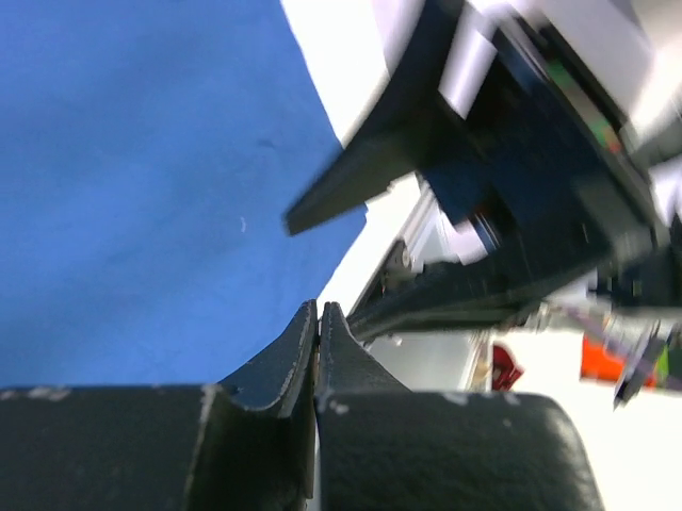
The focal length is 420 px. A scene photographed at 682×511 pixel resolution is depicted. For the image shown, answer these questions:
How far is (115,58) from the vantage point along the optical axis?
1.058ft

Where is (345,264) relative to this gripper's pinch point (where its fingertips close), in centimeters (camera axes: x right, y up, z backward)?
(1.5, 1.1, -45.2)

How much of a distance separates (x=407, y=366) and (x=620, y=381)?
1.303 ft

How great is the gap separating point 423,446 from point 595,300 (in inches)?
18.77

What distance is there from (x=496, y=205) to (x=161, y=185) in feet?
0.987

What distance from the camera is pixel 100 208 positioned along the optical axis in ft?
1.033

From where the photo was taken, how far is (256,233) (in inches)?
17.64

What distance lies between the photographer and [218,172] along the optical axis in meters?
0.407

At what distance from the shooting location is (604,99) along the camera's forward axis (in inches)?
4.55

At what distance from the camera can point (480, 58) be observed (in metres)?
0.138

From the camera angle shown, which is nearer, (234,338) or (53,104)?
(53,104)

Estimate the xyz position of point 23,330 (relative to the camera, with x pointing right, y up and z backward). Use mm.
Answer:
(-208, -46, -273)

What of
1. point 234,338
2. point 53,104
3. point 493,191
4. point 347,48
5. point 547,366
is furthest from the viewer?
point 547,366

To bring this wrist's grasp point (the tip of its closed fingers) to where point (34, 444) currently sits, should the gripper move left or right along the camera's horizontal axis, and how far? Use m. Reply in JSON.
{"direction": "left", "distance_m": 0.017}

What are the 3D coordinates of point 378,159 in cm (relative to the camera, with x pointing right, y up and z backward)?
(1.7, 4.4, -18.3)

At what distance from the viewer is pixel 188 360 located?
379mm

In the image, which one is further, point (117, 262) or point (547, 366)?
point (547, 366)

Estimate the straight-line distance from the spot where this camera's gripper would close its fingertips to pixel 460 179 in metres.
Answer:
0.070

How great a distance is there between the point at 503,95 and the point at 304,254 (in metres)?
0.396

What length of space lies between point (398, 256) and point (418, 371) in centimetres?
25.4

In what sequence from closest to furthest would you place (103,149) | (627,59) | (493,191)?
(627,59) → (493,191) → (103,149)

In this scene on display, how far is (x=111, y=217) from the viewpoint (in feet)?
1.056

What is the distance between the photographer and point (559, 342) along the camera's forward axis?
2.730 m

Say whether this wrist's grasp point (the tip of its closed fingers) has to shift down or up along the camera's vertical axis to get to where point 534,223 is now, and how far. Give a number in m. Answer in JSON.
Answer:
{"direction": "up", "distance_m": 0.028}

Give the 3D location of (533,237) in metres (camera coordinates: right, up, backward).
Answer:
(0.060, 0.007, -0.128)

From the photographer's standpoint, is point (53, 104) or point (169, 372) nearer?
point (53, 104)

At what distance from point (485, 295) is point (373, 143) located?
0.077 meters
